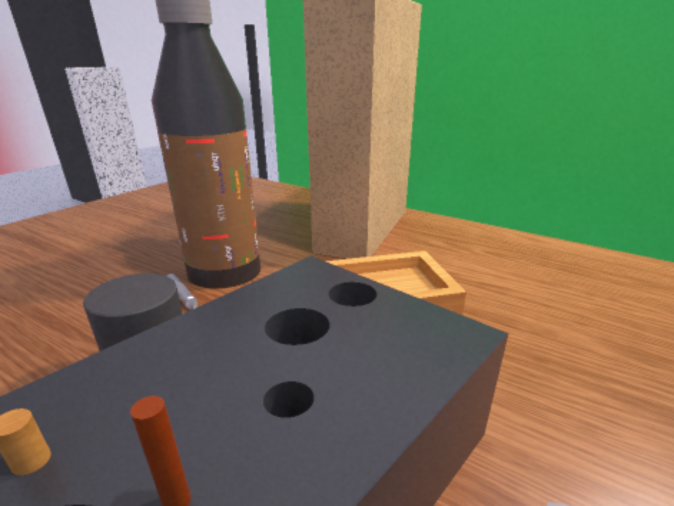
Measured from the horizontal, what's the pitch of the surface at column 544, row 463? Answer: Approximately 0°.
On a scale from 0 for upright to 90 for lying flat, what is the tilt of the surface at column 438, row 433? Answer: Approximately 0°.
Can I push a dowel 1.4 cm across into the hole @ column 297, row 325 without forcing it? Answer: Yep.
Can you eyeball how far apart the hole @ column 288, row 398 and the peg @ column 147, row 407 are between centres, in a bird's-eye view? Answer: Approximately 4.2 cm.
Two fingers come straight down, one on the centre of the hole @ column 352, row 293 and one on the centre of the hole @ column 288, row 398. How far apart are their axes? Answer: Approximately 6.9 cm.
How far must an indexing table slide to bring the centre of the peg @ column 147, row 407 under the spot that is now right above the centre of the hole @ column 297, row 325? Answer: Approximately 7.8 cm.
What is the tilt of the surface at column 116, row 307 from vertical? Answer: Approximately 89°.
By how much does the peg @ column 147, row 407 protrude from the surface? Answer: Approximately 3.1 cm.
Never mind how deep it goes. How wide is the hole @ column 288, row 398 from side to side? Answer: Approximately 1.6 cm.
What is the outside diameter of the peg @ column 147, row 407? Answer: Approximately 0.6 cm.
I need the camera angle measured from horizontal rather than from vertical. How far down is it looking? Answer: Approximately 25°.
